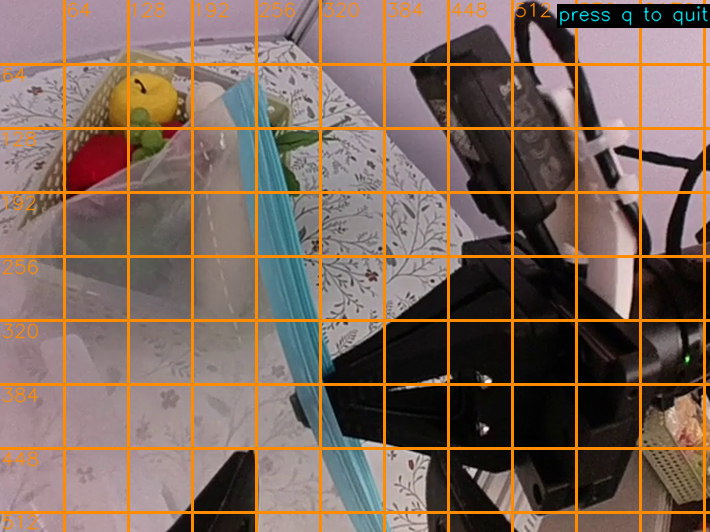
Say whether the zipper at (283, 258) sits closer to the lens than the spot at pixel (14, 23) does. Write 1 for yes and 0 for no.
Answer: 1
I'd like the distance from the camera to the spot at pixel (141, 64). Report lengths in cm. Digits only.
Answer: 37.9
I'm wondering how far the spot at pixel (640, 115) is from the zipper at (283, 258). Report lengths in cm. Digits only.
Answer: 62.9
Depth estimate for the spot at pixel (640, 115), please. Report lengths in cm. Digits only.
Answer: 50.1
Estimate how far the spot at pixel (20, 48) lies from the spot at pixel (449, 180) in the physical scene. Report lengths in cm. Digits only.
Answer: 70.9
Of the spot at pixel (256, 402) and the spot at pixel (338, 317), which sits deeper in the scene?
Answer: spot at pixel (338, 317)
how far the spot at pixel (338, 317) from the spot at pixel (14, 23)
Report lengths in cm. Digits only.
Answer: 52.4
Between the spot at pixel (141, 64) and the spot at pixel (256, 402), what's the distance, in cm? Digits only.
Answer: 37.3
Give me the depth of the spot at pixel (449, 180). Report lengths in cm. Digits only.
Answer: 73.5
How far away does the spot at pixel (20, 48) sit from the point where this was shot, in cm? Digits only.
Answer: 34.9
